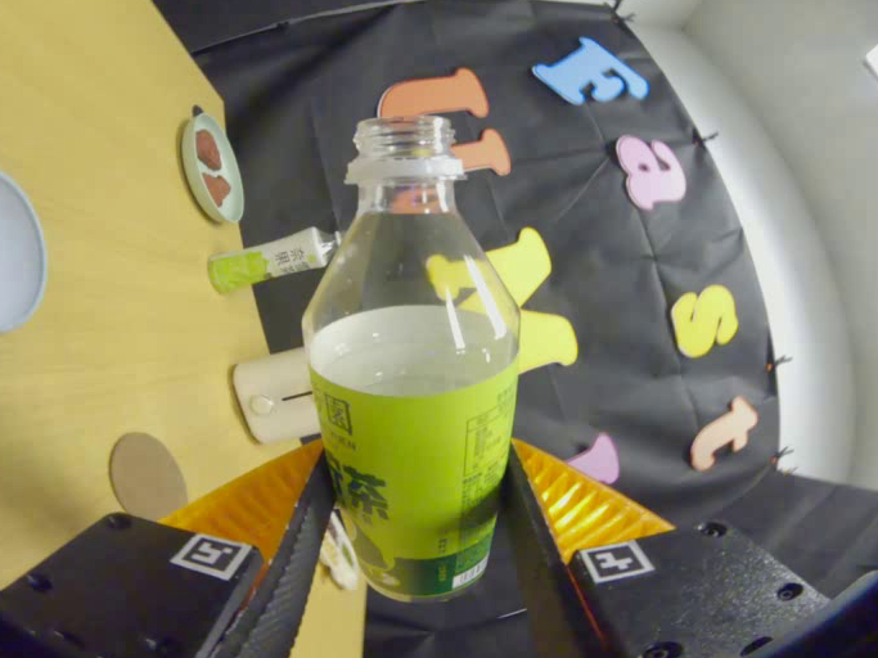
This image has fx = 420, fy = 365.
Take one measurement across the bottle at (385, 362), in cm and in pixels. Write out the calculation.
Real size ≈ 5.4 cm
Edge pixels: (311, 376), (516, 340)
Apparent size = √((516 − 311)² + (376 − 340)²) = 208 px
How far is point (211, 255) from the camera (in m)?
0.639
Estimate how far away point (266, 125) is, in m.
0.826
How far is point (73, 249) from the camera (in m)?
0.280
